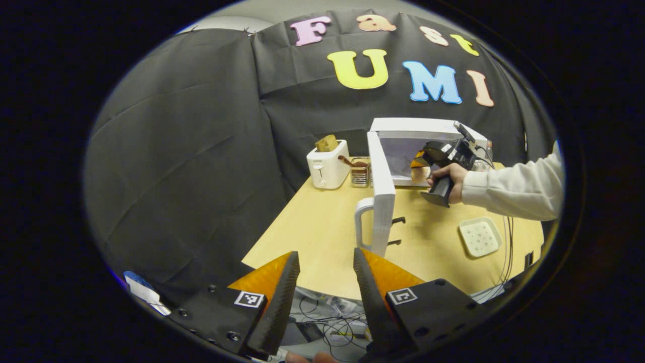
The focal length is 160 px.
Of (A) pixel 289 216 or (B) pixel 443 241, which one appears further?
(A) pixel 289 216

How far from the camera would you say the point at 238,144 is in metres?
0.777

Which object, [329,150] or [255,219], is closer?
[329,150]

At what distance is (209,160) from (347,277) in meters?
0.799

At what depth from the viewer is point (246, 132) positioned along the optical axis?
81.0 cm

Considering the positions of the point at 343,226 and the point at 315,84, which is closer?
the point at 343,226

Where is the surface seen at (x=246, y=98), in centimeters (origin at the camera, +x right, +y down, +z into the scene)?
(-45.1, -57.4, 74.5)

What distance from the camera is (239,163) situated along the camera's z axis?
0.805 metres

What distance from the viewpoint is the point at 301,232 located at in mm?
520

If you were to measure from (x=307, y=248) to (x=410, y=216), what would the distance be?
1.169 feet

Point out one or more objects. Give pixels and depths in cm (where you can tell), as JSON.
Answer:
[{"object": "table", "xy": [322, 237], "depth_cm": 48.6}, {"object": "oven door", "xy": [381, 194], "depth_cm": 22.5}, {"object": "white toaster", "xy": [327, 166], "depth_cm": 64.9}, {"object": "small white dish", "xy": [479, 237]}, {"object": "pale sleeve", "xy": [514, 186]}]

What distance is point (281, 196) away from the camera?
1.139 metres

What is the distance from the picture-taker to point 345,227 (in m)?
0.506

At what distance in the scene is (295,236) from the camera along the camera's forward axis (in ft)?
1.664

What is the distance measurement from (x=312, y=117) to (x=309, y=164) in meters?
0.441

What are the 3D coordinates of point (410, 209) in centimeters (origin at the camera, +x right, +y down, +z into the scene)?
(30.7, 10.3, 49.8)

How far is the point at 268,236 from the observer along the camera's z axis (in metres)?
0.521

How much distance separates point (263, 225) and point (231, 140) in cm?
64.9
